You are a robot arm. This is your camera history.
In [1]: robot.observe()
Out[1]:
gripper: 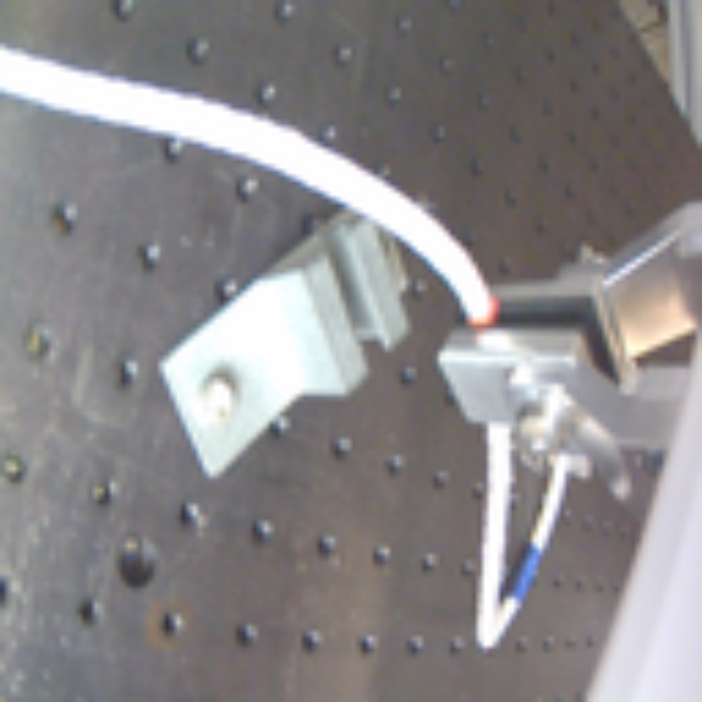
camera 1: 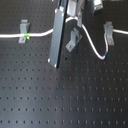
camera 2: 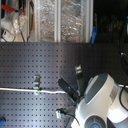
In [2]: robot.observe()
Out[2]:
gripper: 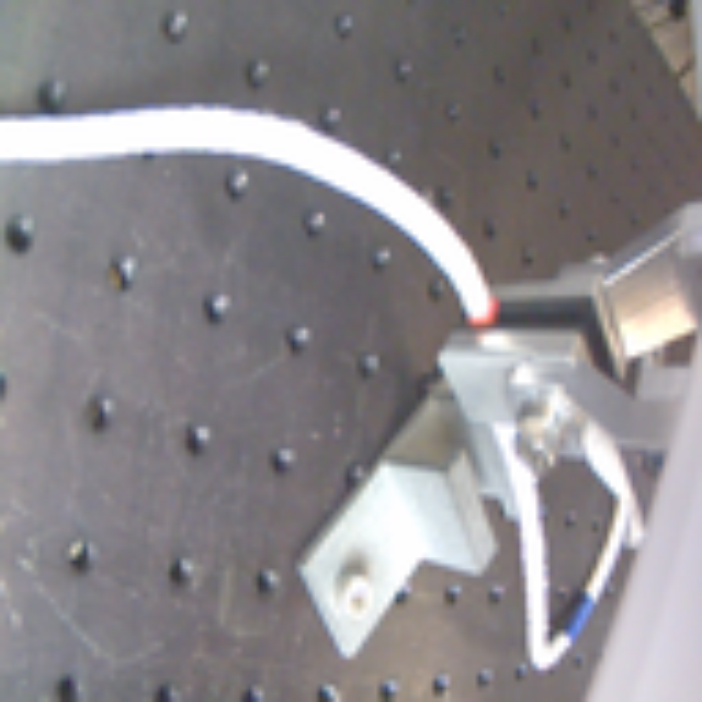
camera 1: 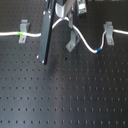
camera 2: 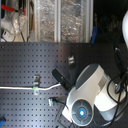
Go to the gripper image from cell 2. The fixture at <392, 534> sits 16.8 centimetres from the camera.
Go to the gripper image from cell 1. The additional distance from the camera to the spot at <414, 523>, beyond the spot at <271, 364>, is 3.9 centimetres.
